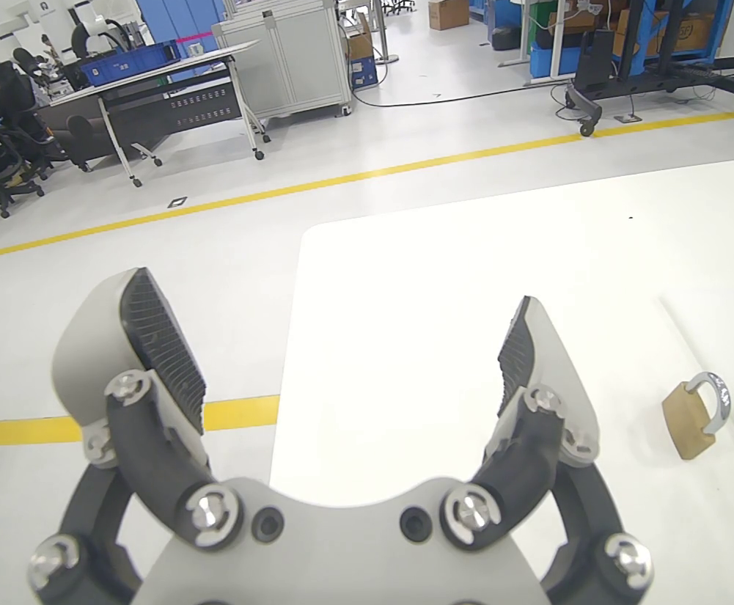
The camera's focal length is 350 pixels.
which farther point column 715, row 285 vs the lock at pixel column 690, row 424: point column 715, row 285
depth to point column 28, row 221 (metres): 2.34
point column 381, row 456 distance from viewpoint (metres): 0.29
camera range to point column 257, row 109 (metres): 2.53
